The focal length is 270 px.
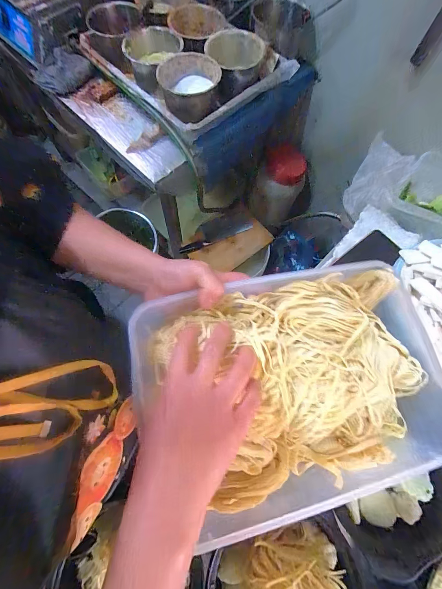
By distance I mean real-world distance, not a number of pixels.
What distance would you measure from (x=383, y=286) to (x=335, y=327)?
76 mm

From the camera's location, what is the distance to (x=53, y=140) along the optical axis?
124.5cm

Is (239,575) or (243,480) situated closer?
(243,480)

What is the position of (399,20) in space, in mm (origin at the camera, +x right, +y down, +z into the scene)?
(423, -652, 625)

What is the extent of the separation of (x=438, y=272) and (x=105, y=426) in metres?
0.52

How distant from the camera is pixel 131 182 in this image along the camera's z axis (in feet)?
4.04

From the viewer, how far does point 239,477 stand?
0.26 metres

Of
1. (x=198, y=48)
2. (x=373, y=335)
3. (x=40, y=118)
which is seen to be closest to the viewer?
(x=373, y=335)

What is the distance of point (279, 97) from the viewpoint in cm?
68.2

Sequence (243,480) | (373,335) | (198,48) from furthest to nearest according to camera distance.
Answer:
(198,48) > (373,335) > (243,480)

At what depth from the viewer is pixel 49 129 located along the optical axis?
4.002 ft

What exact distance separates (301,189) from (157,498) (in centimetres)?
102.7

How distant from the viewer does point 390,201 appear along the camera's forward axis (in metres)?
0.52

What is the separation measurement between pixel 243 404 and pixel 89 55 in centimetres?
87.0

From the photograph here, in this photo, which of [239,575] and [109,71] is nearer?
[239,575]

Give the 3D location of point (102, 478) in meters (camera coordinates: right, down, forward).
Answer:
(-0.120, 0.186, 0.276)

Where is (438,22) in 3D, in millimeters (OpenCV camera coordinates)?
(448, -562, 544)

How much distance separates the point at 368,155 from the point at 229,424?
75.7 cm

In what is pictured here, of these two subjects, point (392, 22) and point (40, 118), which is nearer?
point (392, 22)

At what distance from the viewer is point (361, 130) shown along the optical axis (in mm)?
823

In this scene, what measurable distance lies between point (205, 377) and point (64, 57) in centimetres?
90.1

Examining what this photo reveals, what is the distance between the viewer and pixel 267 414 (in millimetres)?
257

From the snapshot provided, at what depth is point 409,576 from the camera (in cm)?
32.9
